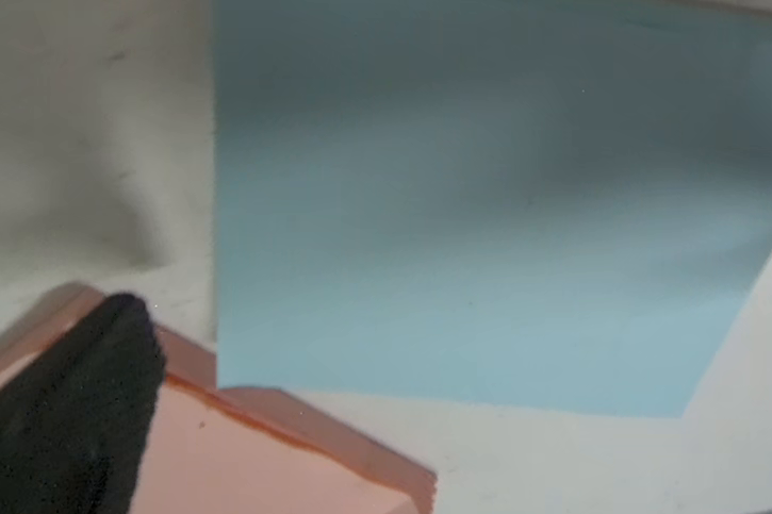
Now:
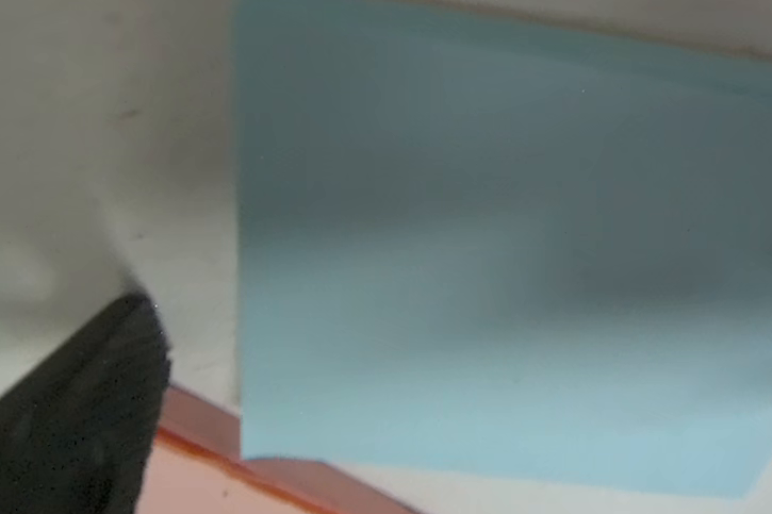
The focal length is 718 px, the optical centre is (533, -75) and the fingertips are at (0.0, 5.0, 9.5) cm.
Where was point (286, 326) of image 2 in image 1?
[260, 258]
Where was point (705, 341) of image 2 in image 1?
[639, 260]
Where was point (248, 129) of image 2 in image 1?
[227, 68]
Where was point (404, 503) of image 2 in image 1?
[367, 436]
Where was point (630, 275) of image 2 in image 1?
[571, 199]
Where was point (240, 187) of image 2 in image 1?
[217, 125]
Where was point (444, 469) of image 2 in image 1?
[406, 396]
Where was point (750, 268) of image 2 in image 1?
[677, 188]
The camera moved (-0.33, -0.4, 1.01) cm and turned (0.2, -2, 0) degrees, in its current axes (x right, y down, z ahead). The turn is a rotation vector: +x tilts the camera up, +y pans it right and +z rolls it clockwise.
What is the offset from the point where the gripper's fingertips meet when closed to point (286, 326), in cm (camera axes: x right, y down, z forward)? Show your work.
In image 1: (260, 258)
Lens distortion: small
With the camera's turn undone = (260, 258) rotated by (-0.2, 2, 0) degrees = (288, 257)
Disparity in y = 257 - 326 = -69 px
Pixels from centre = 257 - (-75) = 332 px
Depth = (focal length * move down - pixels from centre * move ahead) / disparity = (718 * (-0.4) - 332 * 1.01) / (-69) = (-287.2 - 335.32) / (-69) = -622.52 / (-69) = 9.0 cm
Right of the camera: about -3.1 cm
Down from the camera: about 4.7 cm
From the fingertips = (right, down, depth) - fingertips = (-3.1, 4.7, 9.0) - (0.0, 5.0, 9.5) = (-3.1, -0.3, -0.5) cm
Between the fingers? maybe
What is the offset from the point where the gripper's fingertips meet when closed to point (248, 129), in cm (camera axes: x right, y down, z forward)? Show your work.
In image 1: (227, 68)
Lens distortion: small
With the camera's turn undone = (227, 68) rotated by (-0.2, 2, 0) degrees = (256, 69)
Disparity in y = 69 - 129 = -60 px
Pixels from centre = 69 - (-75) = 144 px
Depth = (focal length * move down - pixels from centre * move ahead) / disparity = (718 * (-0.4) - 144 * 1.01) / (-60) = (-287.2 - 145.44) / (-60) = -432.64 / (-60) = 7.2 cm
Right of the camera: about -2.9 cm
Down from the camera: about 1.9 cm
From the fingertips = (right, down, depth) - fingertips = (-2.9, 1.9, 7.2) - (0.0, 5.0, 9.5) = (-2.9, -3.1, -2.3) cm
Between the fingers? no
